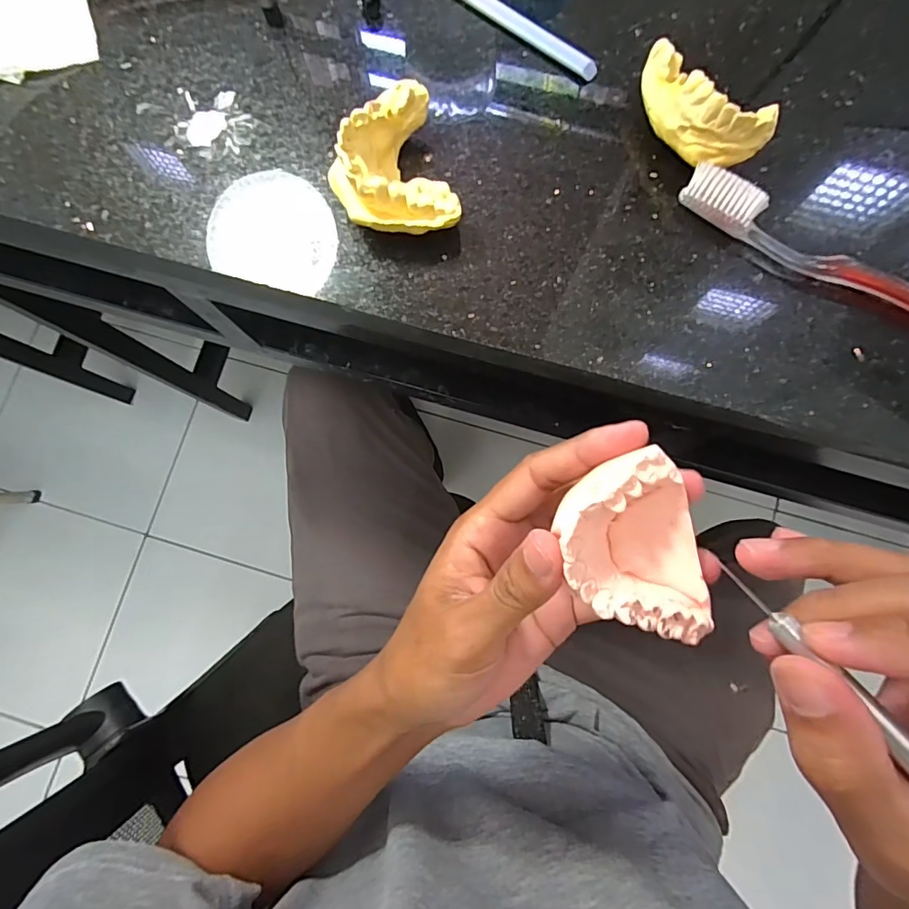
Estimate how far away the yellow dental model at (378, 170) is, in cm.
22.6
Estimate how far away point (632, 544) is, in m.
0.158
